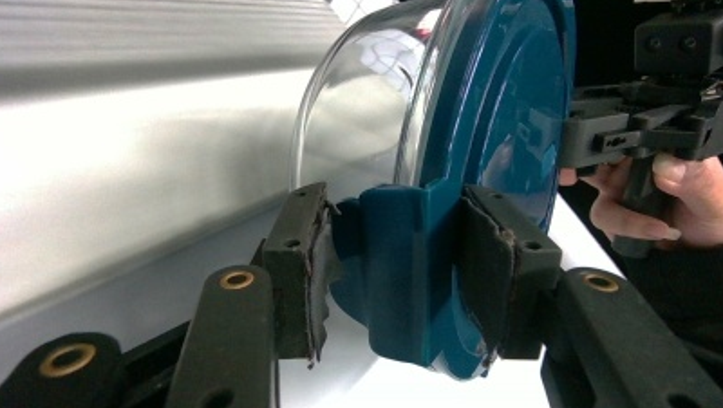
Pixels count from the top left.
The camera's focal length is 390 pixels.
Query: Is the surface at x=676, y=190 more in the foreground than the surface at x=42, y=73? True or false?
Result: False
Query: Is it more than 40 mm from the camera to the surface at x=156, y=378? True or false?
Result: True
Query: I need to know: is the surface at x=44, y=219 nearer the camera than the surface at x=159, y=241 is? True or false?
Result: True
